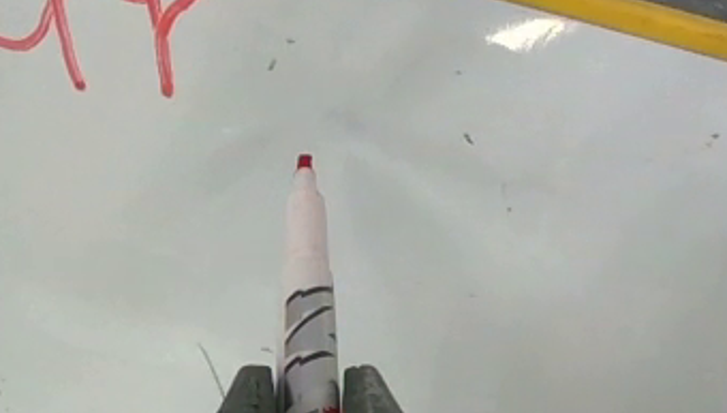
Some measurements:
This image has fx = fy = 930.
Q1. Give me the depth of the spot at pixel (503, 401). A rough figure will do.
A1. 25 cm

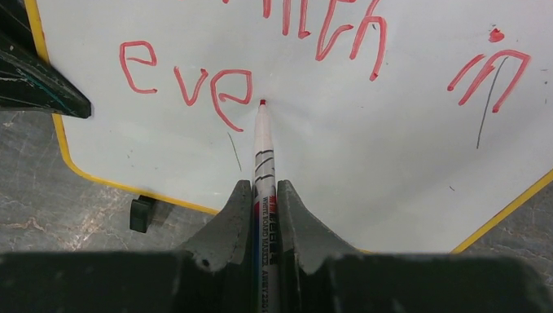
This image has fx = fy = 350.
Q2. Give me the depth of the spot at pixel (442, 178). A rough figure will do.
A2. 21 cm

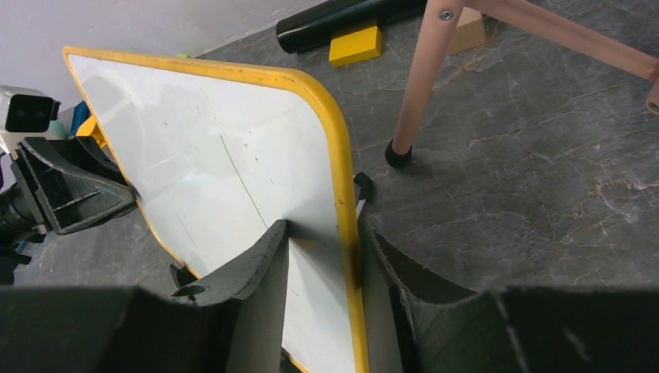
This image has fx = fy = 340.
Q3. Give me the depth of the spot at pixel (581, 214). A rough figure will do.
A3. 20 cm

